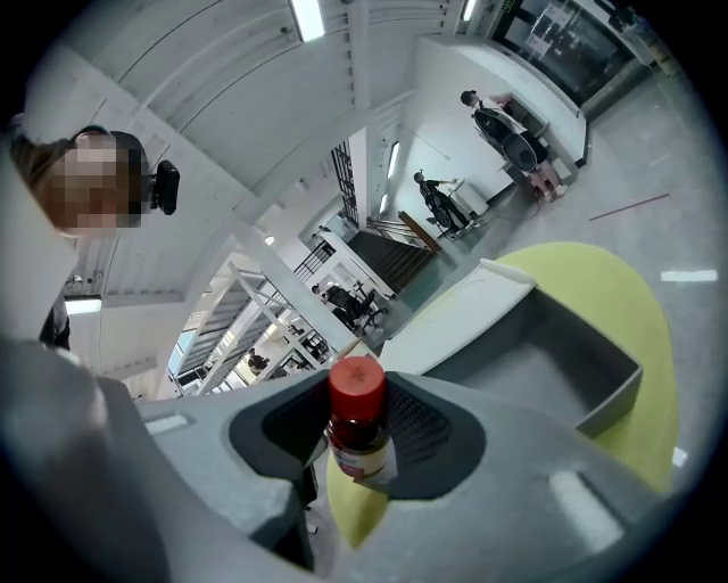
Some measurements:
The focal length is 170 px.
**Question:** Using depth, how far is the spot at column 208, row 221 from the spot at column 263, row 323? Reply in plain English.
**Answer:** The distance separating the spot at column 208, row 221 and the spot at column 263, row 323 is roughly 151 centimetres.

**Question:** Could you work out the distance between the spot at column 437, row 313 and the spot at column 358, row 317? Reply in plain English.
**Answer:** The spot at column 437, row 313 and the spot at column 358, row 317 are 295 centimetres apart.

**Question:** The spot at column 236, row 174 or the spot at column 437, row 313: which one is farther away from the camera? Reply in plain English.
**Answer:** Of the spot at column 236, row 174 and the spot at column 437, row 313, the more remote from the camera is the spot at column 236, row 174.

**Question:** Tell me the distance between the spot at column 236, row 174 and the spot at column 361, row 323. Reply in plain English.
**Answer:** The actual distance between the spot at column 236, row 174 and the spot at column 361, row 323 is close to 319 centimetres.

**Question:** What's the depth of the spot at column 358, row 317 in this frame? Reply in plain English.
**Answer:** The distance between the lens and the spot at column 358, row 317 is 316 centimetres.

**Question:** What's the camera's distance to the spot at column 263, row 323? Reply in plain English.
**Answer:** The range from the camera to the spot at column 263, row 323 is 178 centimetres.

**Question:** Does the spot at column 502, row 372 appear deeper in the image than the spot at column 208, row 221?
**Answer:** No.

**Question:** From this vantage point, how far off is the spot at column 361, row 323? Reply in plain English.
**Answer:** Measured from the camera, the spot at column 361, row 323 is 346 centimetres away.

